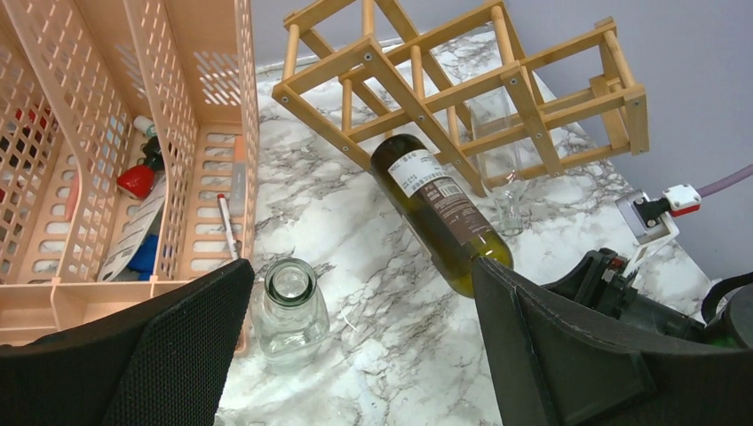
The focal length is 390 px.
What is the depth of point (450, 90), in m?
0.413
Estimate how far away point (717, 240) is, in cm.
64.6
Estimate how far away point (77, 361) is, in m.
0.062
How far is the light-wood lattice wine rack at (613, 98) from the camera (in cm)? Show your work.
True span ≈ 40.0 cm
Edges: (274, 98), (645, 98)
Span in the image = 645 - 274 = 371 px
Depth = focal length * true span / span in the image = 390 * 40.0 / 371 = 42.0 cm
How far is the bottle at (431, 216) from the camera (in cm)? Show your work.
True span ≈ 6.9 cm
Edges: (412, 231), (463, 192)
Span in the image = sqrt((463 - 412)^2 + (231 - 192)^2) = 64 px
Depth = focal length * true span / span in the image = 390 * 6.9 / 64 = 42.0 cm
